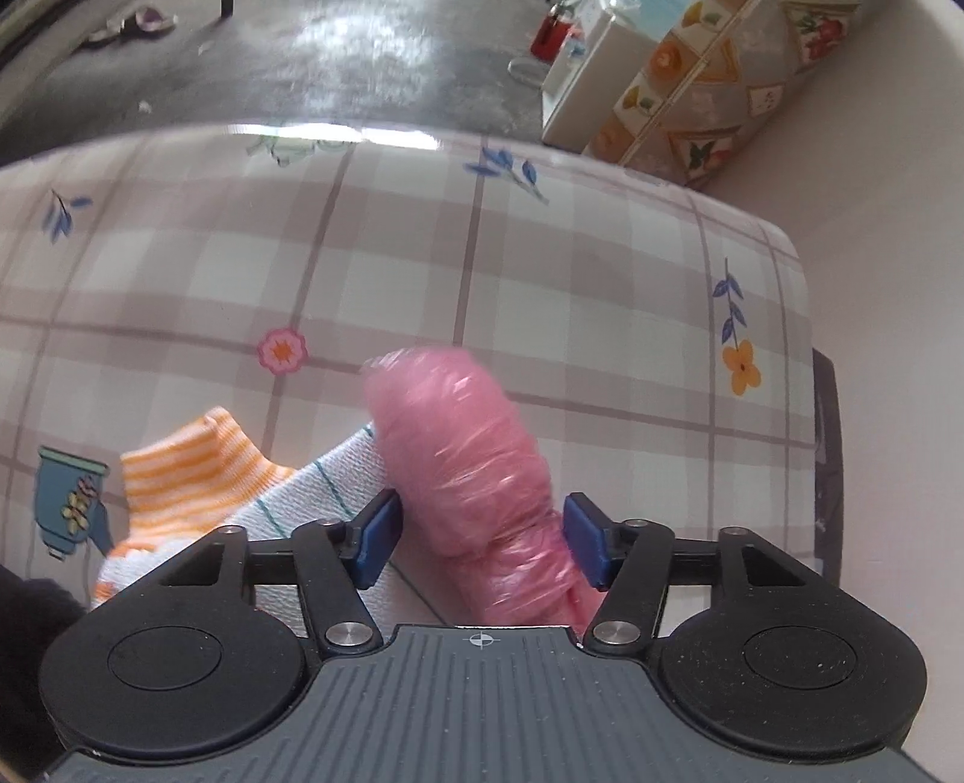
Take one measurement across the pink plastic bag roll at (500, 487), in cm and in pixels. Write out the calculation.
Actual size: about 4.5 cm
Edges: (415, 524), (548, 468)
Apparent size = sqrt((548 - 415)^2 + (524 - 468)^2) = 144 px
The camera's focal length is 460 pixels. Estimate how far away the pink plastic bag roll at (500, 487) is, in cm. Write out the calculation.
Depth = focal length * actual size / apparent size = 460 * 4.5 / 144 = 14.4 cm
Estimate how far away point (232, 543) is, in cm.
8.2
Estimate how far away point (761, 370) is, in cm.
25.4
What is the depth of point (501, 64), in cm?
95.6
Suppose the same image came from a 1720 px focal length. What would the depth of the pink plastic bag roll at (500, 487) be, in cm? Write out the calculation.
Depth = focal length * actual size / apparent size = 1720 * 4.5 / 144 = 53.8 cm
